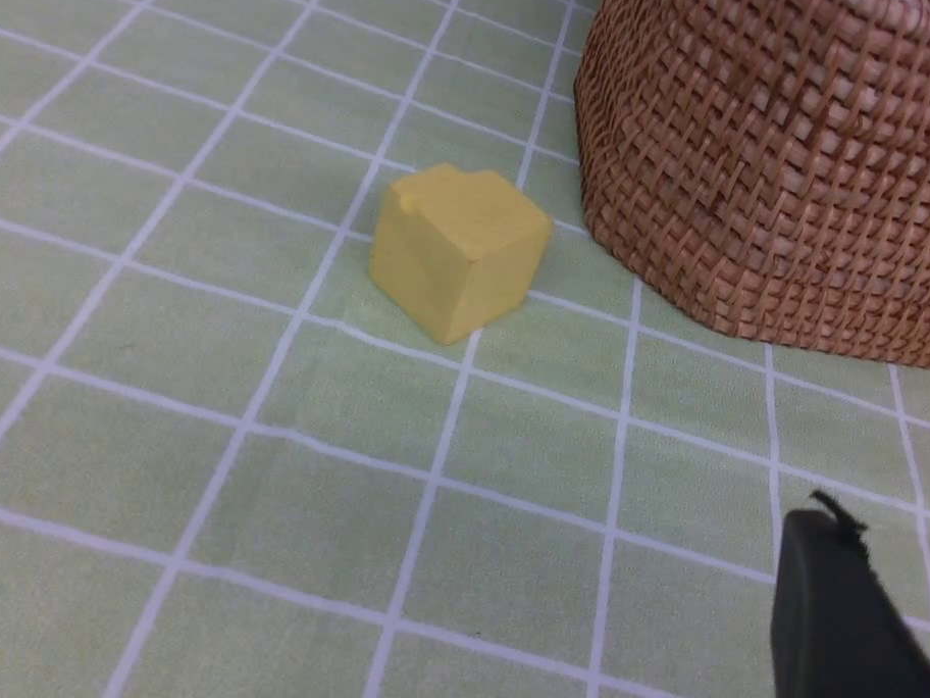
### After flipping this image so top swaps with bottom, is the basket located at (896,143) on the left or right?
right

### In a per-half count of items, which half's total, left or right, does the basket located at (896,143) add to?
right

